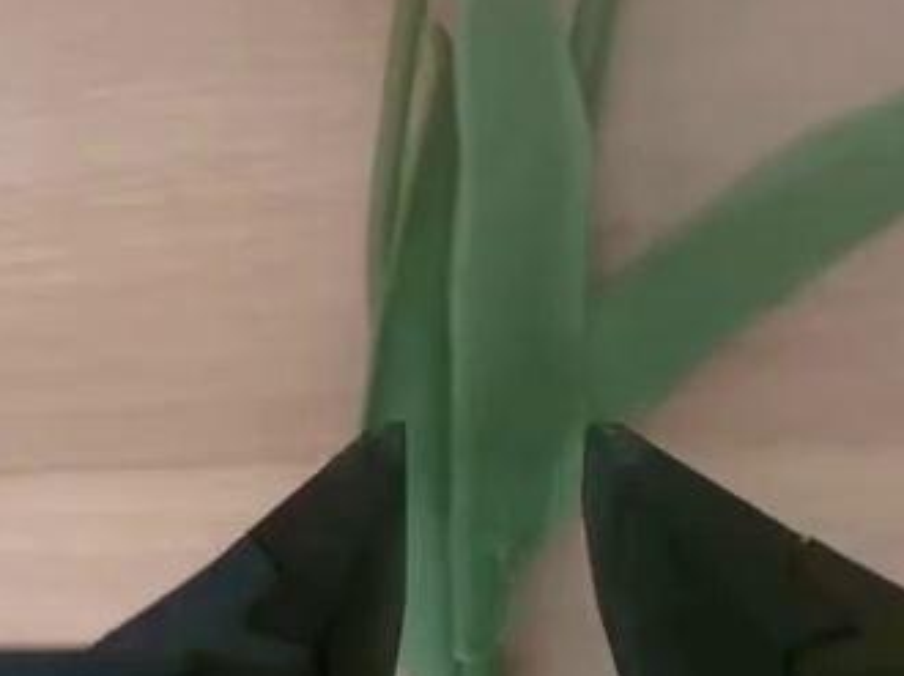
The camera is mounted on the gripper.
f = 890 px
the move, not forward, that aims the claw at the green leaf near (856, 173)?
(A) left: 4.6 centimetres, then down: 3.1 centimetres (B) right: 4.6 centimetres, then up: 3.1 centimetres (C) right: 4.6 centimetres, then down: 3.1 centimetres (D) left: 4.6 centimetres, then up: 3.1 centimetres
(B) right: 4.6 centimetres, then up: 3.1 centimetres
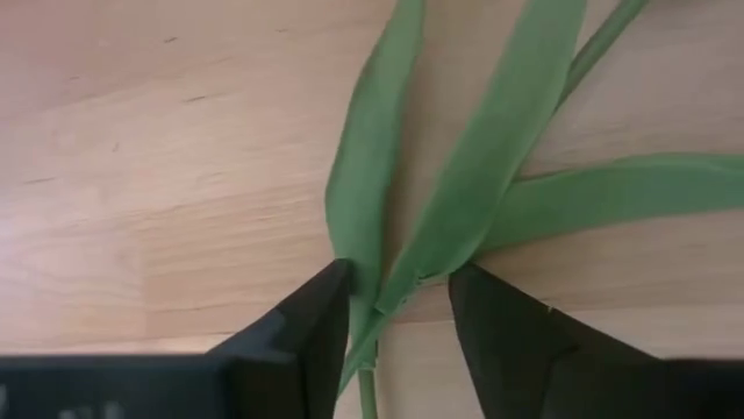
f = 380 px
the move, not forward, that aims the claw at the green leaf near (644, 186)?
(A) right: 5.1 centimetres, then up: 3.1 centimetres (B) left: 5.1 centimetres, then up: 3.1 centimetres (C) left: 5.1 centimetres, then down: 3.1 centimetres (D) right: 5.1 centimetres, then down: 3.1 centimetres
(A) right: 5.1 centimetres, then up: 3.1 centimetres
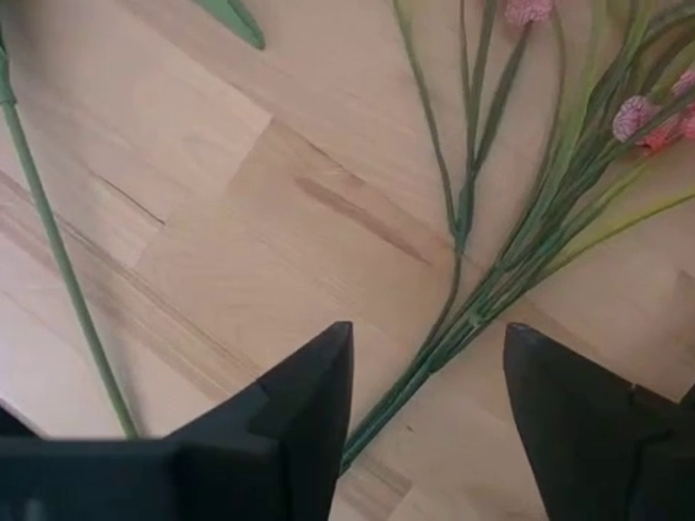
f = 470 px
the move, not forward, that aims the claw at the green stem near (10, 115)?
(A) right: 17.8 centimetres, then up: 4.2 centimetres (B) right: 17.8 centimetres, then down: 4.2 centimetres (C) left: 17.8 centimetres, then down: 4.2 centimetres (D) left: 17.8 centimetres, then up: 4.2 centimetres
(D) left: 17.8 centimetres, then up: 4.2 centimetres
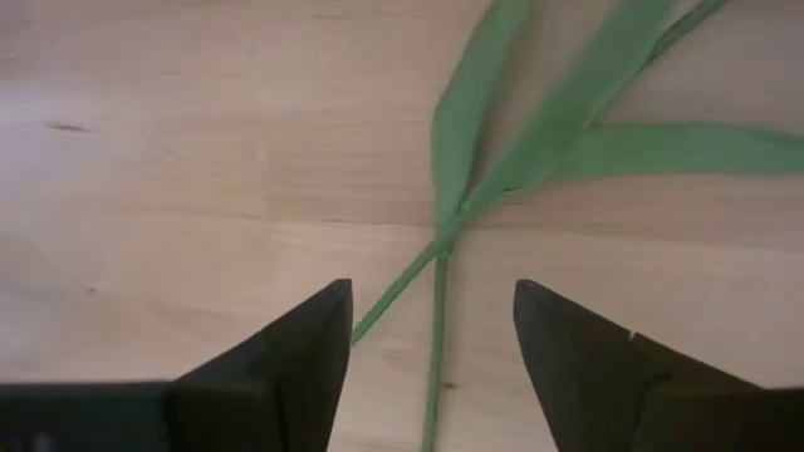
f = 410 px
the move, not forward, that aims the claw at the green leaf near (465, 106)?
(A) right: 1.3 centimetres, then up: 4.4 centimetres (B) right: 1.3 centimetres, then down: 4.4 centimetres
(A) right: 1.3 centimetres, then up: 4.4 centimetres
